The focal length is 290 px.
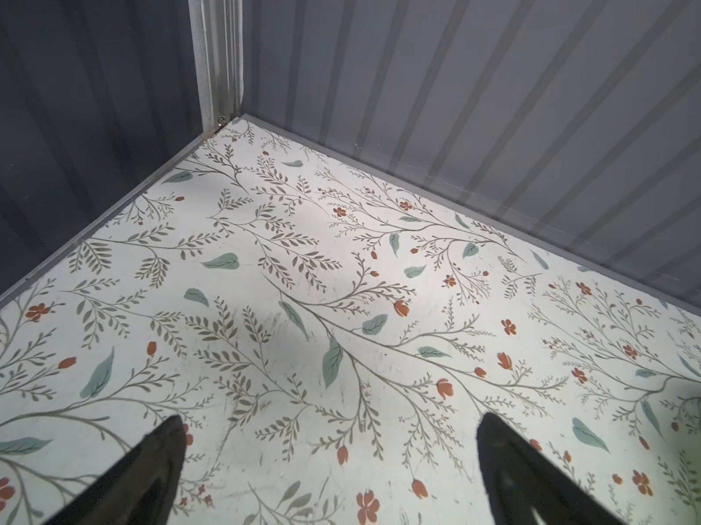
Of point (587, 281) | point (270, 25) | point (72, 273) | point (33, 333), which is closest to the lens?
point (33, 333)

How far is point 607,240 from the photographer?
432mm

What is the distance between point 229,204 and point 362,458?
0.251m

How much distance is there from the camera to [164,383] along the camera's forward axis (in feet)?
0.648

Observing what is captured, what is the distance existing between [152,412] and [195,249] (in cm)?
13.1

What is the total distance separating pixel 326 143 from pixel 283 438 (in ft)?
1.237

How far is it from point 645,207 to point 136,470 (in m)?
0.537

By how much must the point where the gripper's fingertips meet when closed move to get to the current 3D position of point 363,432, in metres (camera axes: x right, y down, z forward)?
(0.016, 0.065, 0.124)

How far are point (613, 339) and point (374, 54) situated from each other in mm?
407

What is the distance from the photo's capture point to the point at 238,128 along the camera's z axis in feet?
1.267

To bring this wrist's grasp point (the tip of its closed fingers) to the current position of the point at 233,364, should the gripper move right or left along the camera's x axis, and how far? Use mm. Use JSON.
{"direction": "left", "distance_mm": 82}

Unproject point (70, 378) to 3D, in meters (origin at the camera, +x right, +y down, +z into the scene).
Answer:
(-0.186, 0.072, 0.184)

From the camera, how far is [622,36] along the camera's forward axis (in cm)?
29.5

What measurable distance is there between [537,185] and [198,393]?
0.448 m

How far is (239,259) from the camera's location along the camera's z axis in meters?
0.271

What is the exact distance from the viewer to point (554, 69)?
32.4 cm

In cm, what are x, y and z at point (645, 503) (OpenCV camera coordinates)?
(22.9, 17.6, 24.7)

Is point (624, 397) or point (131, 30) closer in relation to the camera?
point (131, 30)

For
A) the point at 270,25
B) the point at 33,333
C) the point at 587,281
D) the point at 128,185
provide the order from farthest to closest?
the point at 587,281 → the point at 270,25 → the point at 128,185 → the point at 33,333

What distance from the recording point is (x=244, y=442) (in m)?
0.192

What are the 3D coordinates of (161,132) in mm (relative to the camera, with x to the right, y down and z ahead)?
(-235, -151, 351)

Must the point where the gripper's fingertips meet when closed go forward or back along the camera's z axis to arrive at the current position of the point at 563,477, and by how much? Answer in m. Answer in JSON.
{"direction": "back", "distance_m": 0.023}

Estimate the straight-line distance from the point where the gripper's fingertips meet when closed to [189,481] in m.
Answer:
0.141

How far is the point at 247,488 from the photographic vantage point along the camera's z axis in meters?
0.179

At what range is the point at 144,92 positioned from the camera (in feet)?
1.015

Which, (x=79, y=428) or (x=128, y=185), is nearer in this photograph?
(x=79, y=428)

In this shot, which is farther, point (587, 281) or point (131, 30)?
point (587, 281)
